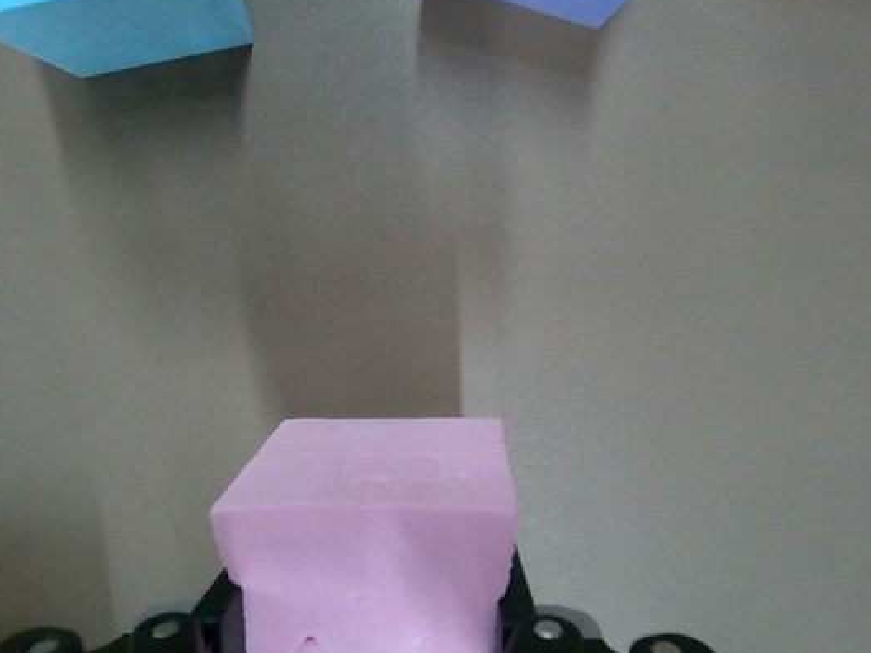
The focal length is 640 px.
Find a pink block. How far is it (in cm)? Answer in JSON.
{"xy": [367, 531], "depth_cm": 12.3}
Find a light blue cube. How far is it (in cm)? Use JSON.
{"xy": [94, 12], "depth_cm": 16.4}
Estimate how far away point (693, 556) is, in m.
0.249
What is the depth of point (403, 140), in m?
0.218
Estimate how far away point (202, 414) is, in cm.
23.6
